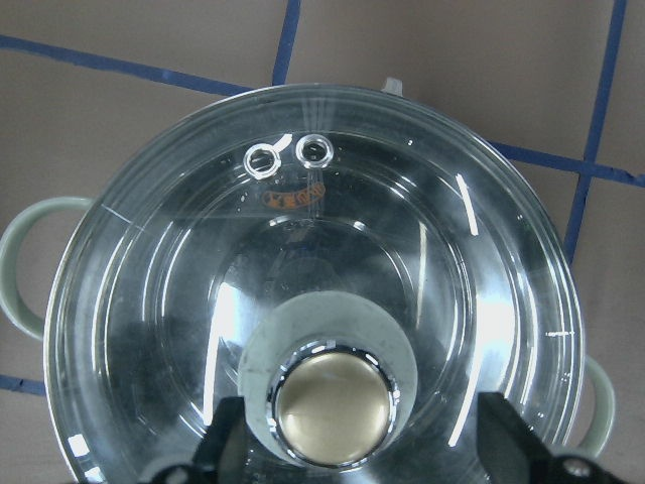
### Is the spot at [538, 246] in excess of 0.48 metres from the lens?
no

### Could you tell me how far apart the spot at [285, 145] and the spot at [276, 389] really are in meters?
0.107

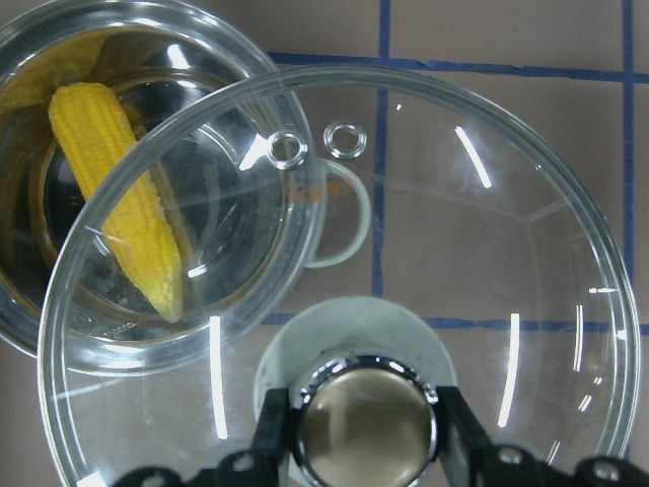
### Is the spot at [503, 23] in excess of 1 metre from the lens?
no

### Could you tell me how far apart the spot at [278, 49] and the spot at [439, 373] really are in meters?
0.360

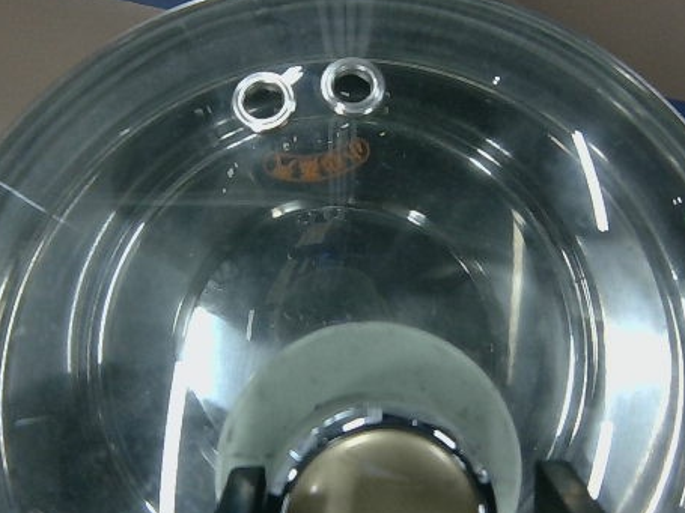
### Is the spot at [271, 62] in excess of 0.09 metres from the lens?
yes

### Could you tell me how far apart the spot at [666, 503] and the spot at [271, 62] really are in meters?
0.168

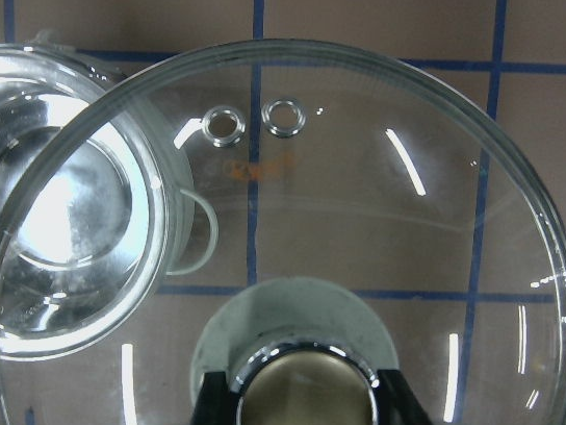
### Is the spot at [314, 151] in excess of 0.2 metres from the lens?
yes

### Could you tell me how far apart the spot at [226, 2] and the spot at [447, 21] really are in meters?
0.215

